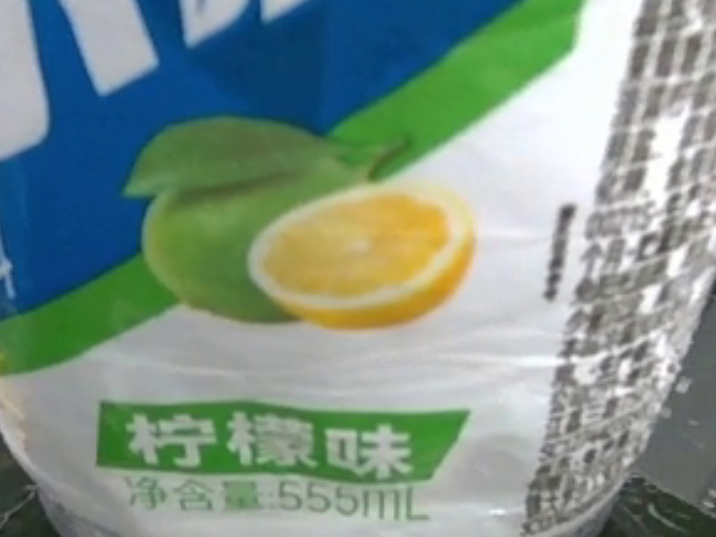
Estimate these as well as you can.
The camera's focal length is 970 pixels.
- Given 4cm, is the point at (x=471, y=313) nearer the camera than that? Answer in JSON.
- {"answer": false}
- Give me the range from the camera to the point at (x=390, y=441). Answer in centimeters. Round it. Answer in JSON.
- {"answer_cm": 8}
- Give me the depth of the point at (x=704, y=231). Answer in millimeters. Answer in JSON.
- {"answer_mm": 70}
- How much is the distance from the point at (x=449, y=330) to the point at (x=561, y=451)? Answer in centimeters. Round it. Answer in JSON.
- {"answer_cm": 2}
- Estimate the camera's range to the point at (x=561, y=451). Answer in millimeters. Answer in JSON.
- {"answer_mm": 82}
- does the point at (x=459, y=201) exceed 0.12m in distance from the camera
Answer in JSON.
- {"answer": false}
